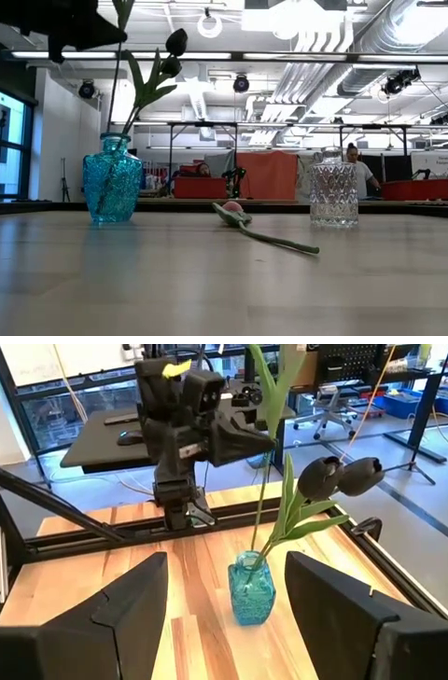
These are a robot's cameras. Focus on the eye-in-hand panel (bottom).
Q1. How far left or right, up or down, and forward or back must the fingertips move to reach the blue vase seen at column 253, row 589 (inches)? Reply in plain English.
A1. The displacement from the fingertips to the blue vase seen at column 253, row 589 in the end-effector frame is 2.5 inches right, 8.2 inches down and 11.3 inches forward.

